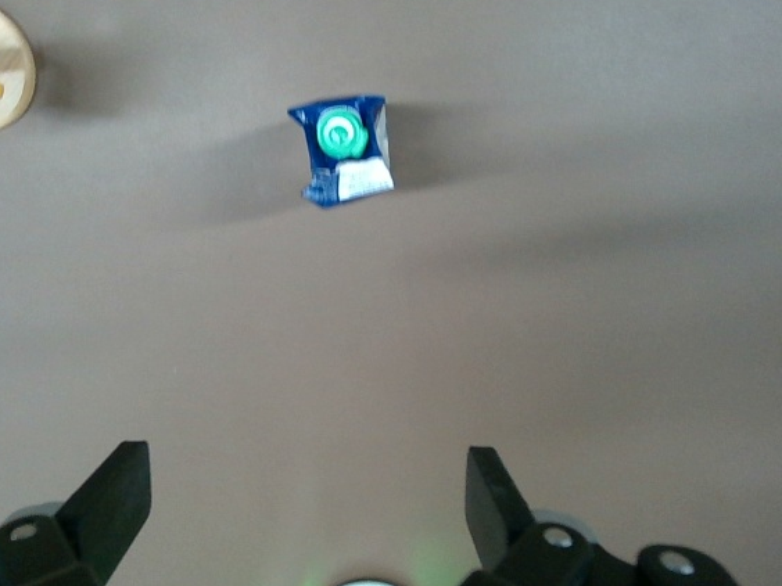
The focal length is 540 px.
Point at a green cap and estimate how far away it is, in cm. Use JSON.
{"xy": [343, 136], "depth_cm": 36.5}
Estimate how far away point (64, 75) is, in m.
0.547
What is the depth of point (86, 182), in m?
0.574
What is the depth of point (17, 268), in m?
0.602
